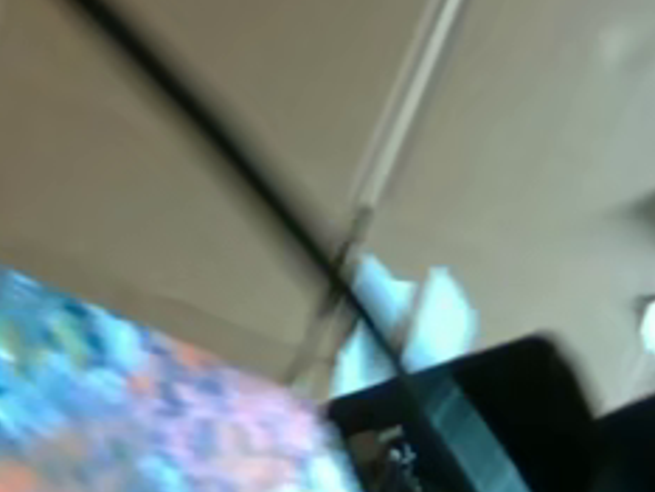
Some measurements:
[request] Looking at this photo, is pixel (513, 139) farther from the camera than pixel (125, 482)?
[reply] No
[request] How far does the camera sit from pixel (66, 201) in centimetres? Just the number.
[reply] 97.2
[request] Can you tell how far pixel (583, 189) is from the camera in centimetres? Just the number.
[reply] 94.5
